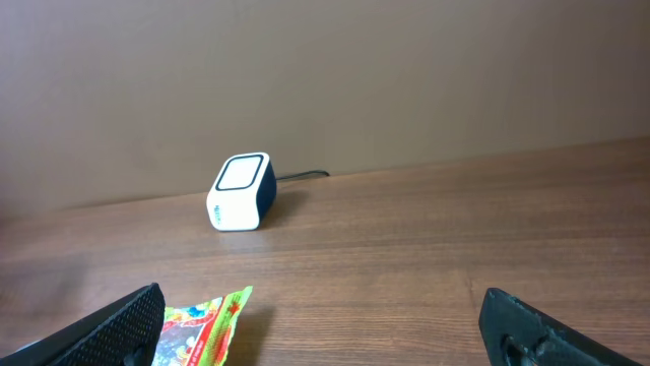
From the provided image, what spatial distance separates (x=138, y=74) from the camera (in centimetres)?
60.8

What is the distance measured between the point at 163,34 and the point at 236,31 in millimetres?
133

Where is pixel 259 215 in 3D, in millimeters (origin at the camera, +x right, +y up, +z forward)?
(-98, -52, 518)

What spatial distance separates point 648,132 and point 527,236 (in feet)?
1.156

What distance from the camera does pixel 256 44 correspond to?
551 millimetres

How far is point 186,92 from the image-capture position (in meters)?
0.611

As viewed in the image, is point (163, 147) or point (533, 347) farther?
point (163, 147)

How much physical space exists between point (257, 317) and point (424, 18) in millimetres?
473

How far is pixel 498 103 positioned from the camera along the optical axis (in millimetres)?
540

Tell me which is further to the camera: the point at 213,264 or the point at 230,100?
the point at 230,100

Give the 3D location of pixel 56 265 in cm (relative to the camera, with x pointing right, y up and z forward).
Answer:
(-44.9, -14.2, 55.2)

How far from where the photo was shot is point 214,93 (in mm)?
604

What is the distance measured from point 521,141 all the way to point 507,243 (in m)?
0.269

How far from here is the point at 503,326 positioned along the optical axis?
0.083 m

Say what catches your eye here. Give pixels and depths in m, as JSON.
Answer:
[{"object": "plain grey-brown wall", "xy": [406, 71], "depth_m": 0.537}]

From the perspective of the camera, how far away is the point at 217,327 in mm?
302

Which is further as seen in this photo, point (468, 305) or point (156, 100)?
point (156, 100)

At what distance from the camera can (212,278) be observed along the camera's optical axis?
1.416 ft
